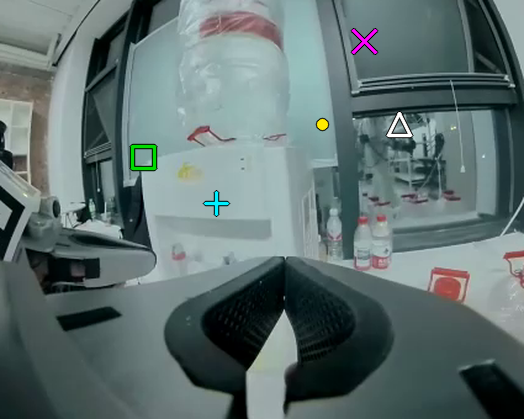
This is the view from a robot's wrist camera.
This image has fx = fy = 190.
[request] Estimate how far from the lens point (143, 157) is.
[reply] roughly 132.9 centimeters
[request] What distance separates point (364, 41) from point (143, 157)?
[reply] roughly 168.8 centimeters
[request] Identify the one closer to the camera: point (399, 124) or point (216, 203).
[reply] point (216, 203)
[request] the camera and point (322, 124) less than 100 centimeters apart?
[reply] yes
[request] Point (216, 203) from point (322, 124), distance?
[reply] roughly 70.9 centimeters
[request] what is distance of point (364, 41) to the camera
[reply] roughly 60.2 centimeters
